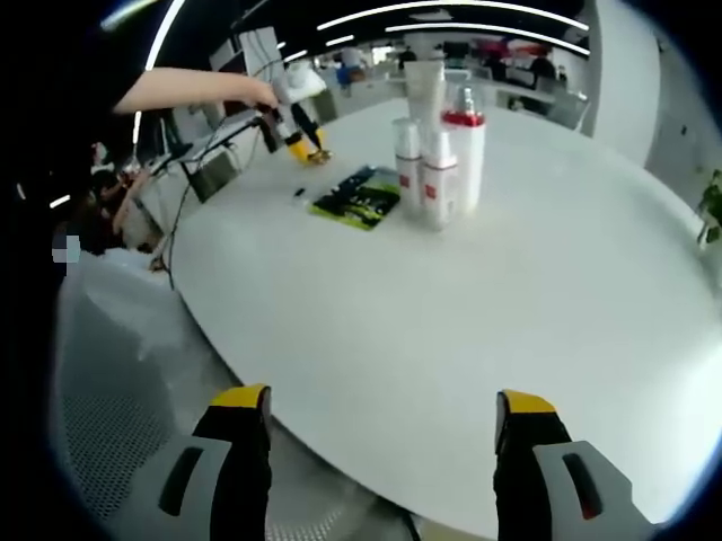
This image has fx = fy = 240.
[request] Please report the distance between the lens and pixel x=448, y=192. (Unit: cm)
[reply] 22.8 cm
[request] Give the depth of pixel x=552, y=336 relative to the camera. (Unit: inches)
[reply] 6.5 in
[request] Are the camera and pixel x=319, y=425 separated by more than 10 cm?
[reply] Yes
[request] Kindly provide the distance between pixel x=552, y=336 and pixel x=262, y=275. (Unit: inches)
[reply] 12.3 in
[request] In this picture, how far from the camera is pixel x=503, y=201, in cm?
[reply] 28.6 cm
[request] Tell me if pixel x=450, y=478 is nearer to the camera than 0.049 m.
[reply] No
